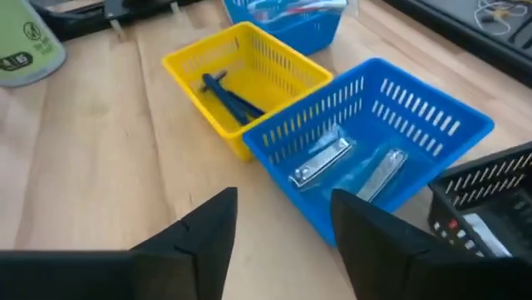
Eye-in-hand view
Pick the blue bin @ 386,107 as your reference: is the yellow bin @ 272,76 to the left or to the right in the frame? left
Should the gripper move down or up in the image to stay away from the yellow bin @ 272,76? down
moving the gripper 13 in forward: do the fingertips end up short of the yellow bin @ 272,76? Answer yes or no. no
